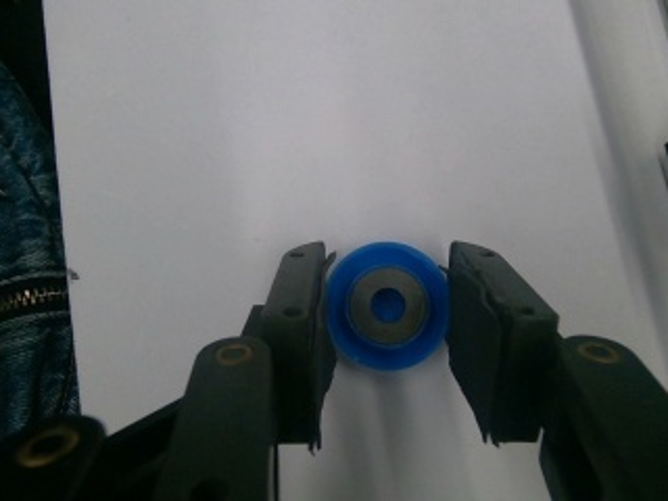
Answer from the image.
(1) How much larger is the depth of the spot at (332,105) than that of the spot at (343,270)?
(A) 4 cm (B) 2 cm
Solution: (B) 2 cm
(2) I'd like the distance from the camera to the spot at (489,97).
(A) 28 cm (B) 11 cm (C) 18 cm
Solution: (B) 11 cm
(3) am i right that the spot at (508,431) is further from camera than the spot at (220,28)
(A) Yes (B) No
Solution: (B) No
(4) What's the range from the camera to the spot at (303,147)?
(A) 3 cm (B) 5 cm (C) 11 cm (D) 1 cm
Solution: (C) 11 cm
